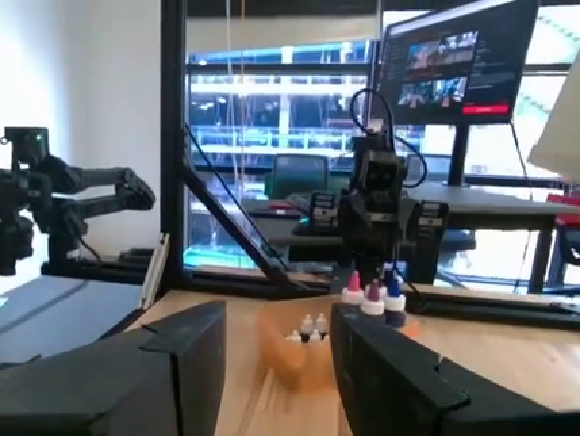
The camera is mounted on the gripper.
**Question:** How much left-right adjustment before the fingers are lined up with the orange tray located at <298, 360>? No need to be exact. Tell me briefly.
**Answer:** Approximately 52 millimetres to the right.

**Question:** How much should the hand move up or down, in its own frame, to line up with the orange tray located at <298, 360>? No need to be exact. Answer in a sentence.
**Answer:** The gripper should go 246 millimetres down.

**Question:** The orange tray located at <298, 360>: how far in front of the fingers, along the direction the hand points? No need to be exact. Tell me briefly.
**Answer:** Looks like 328 millimetres.

